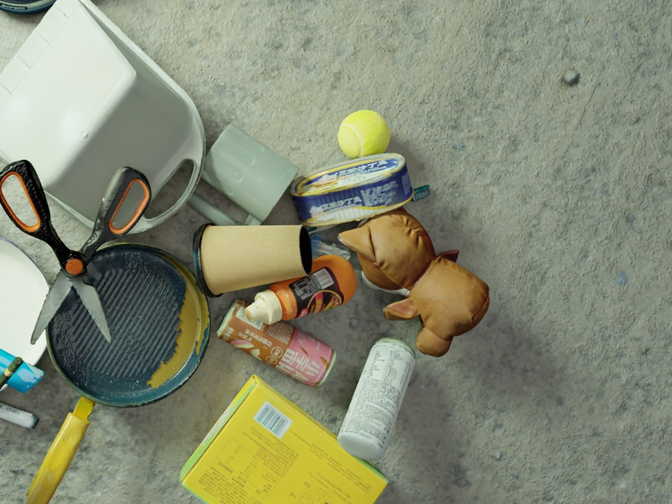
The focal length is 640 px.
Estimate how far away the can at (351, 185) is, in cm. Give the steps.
Edge pixels: (294, 205), (408, 173)
True size across the line of sight ≈ 14.8 cm
Size in pixels = sqrt((408 - 294)^2 + (205 - 173)^2) = 118 px
Distance from the camera = focal length * true size / size in pixels = 640 * 14.8 / 118 = 80.3 cm
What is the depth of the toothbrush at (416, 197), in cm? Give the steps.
Edge pixels: (310, 234), (430, 188)
True size across the line of sight ≈ 16.9 cm
Size in pixels = sqrt((430 - 310)^2 + (234 - 188)^2) = 129 px
Distance from the camera = focal length * true size / size in pixels = 640 * 16.9 / 129 = 83.8 cm
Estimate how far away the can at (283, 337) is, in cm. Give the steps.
Edge pixels: (224, 315), (330, 371)
True size across the line of sight ≈ 15.2 cm
Size in pixels = sqrt((330 - 224)^2 + (371 - 315)^2) = 120 px
Distance from the camera = focal length * true size / size in pixels = 640 * 15.2 / 120 = 81.1 cm
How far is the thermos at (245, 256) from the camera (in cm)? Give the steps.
Edge pixels: (193, 260), (312, 260)
True size across the line of sight ≈ 14.3 cm
Size in pixels = 312 - 193 = 119 px
Distance from the camera = focal length * true size / size in pixels = 640 * 14.3 / 119 = 76.9 cm
